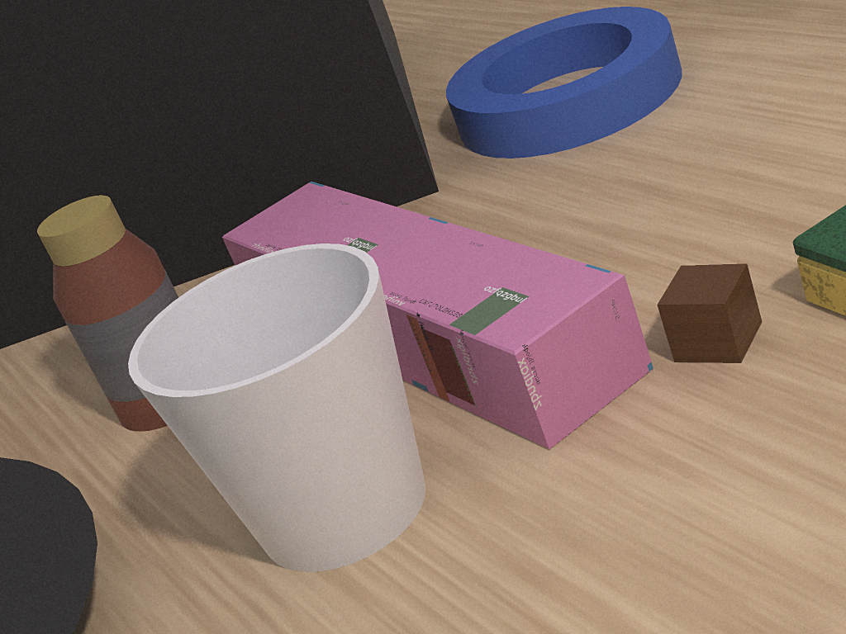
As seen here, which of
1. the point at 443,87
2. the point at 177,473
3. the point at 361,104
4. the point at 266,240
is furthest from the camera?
the point at 443,87

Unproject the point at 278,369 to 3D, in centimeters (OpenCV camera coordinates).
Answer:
(-4.1, 1.5, 39.1)

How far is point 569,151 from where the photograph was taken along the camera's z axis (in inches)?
25.33

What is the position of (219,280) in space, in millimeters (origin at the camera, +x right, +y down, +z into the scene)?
(-67, -12, 458)

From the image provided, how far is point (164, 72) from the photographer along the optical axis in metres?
0.615

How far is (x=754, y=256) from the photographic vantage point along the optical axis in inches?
20.15

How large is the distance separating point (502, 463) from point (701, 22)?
35.5cm

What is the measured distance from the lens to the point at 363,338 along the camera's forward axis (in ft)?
1.332

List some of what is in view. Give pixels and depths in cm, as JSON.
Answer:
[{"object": "bottle", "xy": [106, 296], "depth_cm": 52.3}, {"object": "cube", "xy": [710, 314], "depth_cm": 45.2}]

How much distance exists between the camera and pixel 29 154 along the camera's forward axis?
62.7 centimetres

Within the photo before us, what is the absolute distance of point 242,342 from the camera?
1.524 feet

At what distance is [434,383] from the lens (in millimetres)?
497

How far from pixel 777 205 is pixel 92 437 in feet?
0.937

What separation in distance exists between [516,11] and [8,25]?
34.0cm

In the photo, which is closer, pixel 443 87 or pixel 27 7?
pixel 27 7

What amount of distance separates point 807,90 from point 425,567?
0.309 metres

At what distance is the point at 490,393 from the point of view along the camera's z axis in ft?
1.524

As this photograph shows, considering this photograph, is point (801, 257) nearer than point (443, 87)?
Yes
